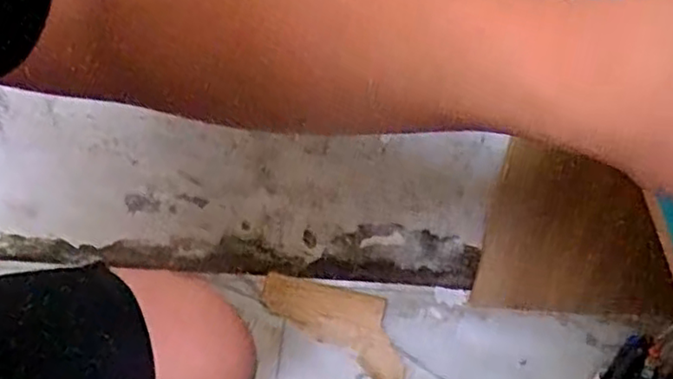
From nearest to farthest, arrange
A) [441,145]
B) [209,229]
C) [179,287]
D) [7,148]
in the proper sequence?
1. [179,287]
2. [441,145]
3. [7,148]
4. [209,229]

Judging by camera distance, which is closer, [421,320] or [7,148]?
[7,148]

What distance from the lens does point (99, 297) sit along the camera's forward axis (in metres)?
0.545

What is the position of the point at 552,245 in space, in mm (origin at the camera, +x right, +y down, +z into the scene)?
(299, 77, 905)

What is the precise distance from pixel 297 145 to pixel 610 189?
0.384m

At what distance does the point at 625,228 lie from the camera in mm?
833

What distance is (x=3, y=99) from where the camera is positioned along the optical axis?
81.3 centimetres

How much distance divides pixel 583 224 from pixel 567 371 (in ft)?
0.732

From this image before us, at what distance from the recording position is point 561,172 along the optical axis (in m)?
0.793

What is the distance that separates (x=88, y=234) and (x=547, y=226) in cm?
66.6

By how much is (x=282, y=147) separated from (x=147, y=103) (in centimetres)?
46.5

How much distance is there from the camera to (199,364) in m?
0.576

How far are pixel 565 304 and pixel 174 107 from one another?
30.42 inches

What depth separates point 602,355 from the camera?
0.944m

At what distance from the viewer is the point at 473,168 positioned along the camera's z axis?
2.718 ft

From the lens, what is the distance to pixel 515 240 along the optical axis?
925 mm

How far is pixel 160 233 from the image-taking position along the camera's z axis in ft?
3.249

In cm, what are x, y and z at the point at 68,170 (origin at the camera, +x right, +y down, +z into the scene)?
(-36.4, -2.6, 90.9)

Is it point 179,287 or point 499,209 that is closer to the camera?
point 179,287

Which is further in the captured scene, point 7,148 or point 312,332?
point 312,332

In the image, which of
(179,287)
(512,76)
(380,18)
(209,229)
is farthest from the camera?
(209,229)

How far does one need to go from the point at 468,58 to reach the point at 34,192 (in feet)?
2.754

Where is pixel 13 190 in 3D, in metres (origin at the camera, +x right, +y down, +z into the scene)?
(-0.457, 0.001, 0.947)
